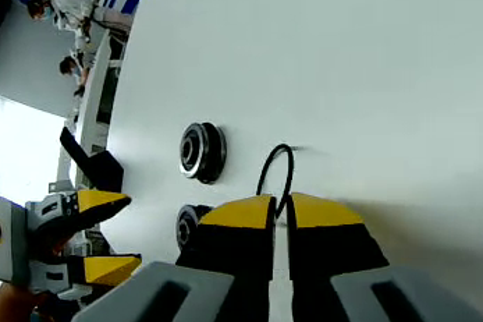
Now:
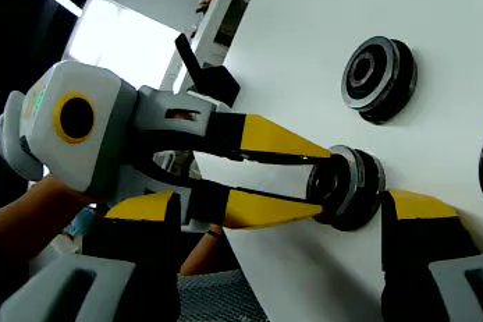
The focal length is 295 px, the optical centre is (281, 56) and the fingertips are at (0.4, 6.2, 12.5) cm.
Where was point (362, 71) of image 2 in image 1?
[187, 151]
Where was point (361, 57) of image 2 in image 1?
[185, 141]
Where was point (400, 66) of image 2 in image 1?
[209, 142]
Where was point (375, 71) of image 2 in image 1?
[193, 150]
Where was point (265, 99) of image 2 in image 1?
[142, 176]
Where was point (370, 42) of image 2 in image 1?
[190, 128]
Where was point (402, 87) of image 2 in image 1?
[215, 155]
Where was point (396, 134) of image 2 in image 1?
[220, 189]
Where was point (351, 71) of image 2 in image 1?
[182, 151]
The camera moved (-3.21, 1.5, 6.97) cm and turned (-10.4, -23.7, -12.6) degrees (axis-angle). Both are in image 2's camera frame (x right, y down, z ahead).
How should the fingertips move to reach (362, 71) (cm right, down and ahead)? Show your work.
In image 1: (187, 151)
Lens distortion: too large to triangulate
Depth: about 15.2 cm
Right of the camera = (x - centre x) * depth / focal length = (362 - 281) * 15.2 / 295 = 4.2 cm
Down from the camera = (y - centre y) * depth / focal length = (71 - 56) * 15.2 / 295 = 0.8 cm
Offset = (right, down, depth) - fingertips = (4.2, 0.8, 15.2) - (0.4, 6.2, 12.5) = (3.8, -5.4, 2.7) cm
Would the fingertips close on that exact spot? no
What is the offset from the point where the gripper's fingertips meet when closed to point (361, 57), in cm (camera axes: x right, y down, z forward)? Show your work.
In image 1: (185, 141)
Lens distortion: too large to triangulate
Depth: about 15.2 cm
Right of the camera = (x - centre x) * depth / focal length = (361 - 281) * 15.2 / 295 = 4.1 cm
Down from the camera = (y - centre y) * depth / focal length = (57 - 56) * 15.2 / 295 = 0.1 cm
Offset = (right, down, depth) - fingertips = (4.1, 0.1, 15.2) - (0.4, 6.2, 12.5) = (3.7, -6.1, 2.7) cm
Would the fingertips close on that exact spot? no
